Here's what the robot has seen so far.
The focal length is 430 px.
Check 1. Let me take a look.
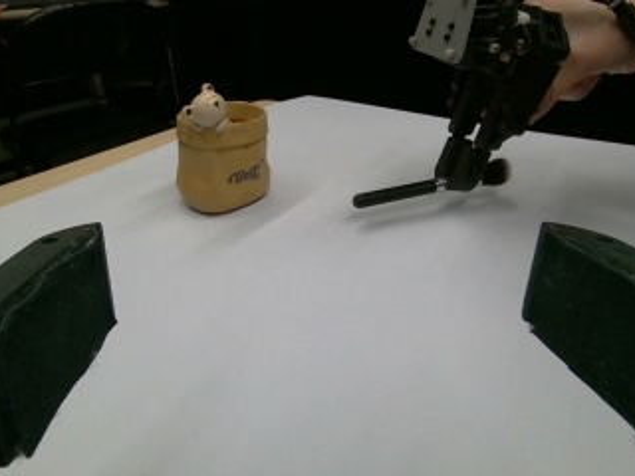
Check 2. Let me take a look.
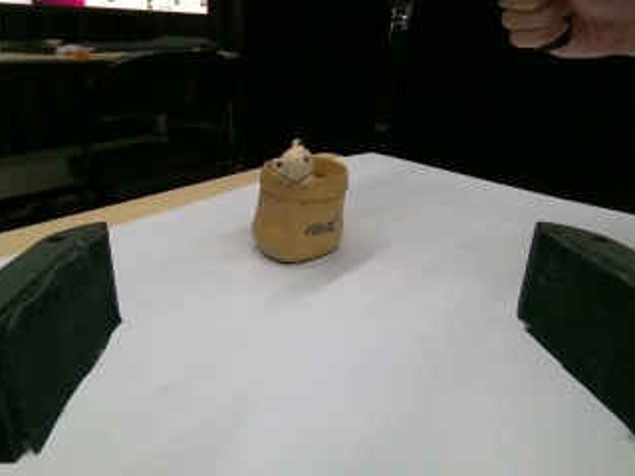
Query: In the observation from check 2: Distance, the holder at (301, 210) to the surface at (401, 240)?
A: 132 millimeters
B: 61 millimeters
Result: A: 132 millimeters
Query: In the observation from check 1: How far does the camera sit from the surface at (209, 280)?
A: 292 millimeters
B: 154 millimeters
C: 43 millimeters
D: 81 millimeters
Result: A: 292 millimeters
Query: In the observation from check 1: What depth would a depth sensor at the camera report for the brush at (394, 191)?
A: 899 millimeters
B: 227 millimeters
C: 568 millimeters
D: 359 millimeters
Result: D: 359 millimeters
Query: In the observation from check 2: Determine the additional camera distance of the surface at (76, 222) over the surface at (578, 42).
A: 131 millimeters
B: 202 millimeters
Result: A: 131 millimeters
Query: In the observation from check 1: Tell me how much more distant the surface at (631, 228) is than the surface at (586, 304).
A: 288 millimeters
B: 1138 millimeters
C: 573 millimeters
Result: A: 288 millimeters
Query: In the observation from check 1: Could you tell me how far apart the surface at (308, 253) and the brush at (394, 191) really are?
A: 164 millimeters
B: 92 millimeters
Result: B: 92 millimeters
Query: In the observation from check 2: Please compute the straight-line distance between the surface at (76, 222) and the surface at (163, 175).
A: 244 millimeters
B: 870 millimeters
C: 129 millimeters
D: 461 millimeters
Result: B: 870 millimeters
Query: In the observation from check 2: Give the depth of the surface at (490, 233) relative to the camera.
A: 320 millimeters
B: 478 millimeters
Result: B: 478 millimeters
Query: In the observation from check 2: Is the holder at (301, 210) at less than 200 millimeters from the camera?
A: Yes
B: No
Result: B: No
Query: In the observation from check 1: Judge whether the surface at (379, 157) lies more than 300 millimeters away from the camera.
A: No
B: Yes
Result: B: Yes
